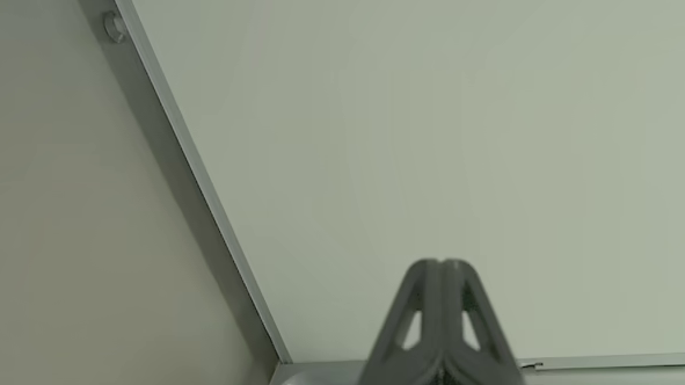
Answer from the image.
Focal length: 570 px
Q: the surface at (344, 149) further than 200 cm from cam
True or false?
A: false
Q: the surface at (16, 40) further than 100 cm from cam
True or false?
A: false
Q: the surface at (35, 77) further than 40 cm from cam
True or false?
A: true
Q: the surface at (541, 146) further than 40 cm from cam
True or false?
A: true
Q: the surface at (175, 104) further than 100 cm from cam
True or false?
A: false
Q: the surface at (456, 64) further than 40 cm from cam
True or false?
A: true
